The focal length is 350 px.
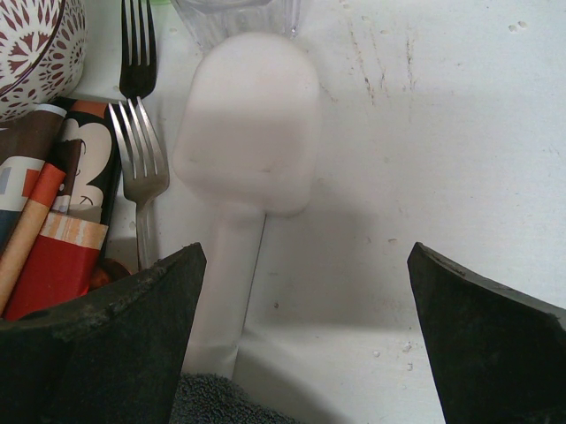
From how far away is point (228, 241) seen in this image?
17.3 centimetres

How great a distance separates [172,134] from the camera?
0.668 feet

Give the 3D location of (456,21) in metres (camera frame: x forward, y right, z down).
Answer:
(0.203, 0.103, -0.114)

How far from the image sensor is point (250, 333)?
17.2cm

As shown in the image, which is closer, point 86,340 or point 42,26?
point 86,340

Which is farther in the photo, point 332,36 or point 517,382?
point 332,36

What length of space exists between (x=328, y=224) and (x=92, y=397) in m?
0.133

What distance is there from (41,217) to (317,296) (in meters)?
0.148

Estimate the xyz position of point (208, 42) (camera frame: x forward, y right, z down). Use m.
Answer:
(0.193, -0.042, -0.096)

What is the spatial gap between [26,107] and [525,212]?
25.9 cm

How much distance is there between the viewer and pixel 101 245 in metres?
0.171

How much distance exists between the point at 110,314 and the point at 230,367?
10.3cm

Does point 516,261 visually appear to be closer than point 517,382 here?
No

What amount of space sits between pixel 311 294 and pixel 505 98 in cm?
15.0

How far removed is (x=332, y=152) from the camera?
0.191 m

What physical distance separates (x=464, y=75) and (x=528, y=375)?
174 mm

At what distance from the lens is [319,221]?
18.3cm

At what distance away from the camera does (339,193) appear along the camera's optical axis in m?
0.185

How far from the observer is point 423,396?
15.7 cm

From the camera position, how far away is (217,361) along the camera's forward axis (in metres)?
0.160

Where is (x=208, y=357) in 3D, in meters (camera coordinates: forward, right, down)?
(0.160, -0.035, 0.067)

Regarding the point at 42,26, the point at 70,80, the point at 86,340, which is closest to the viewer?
the point at 86,340

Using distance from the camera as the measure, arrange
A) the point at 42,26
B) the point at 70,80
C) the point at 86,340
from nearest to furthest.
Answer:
the point at 86,340
the point at 42,26
the point at 70,80
